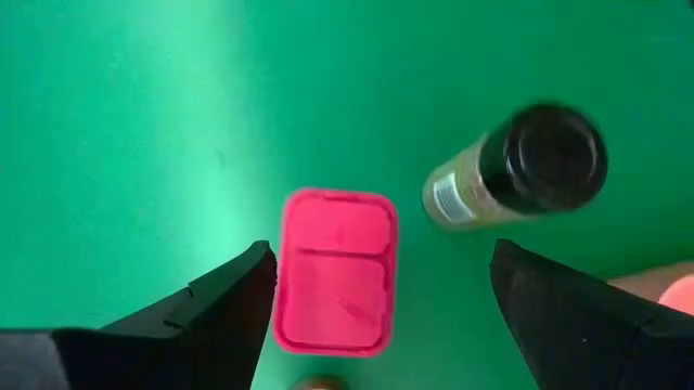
Determine whether the dark-lidded jar @ column 521, row 163 is positioned at a distance of less than 300 mm from the camera.
Answer:
yes
Determine whether the magenta pack @ column 333, row 270 is positioned at a distance of less than 300 mm from the camera.
Answer:
yes
Determine whether pixel column 369, row 117 is positioned at a distance of less than 100 mm from the camera.
Answer:
no
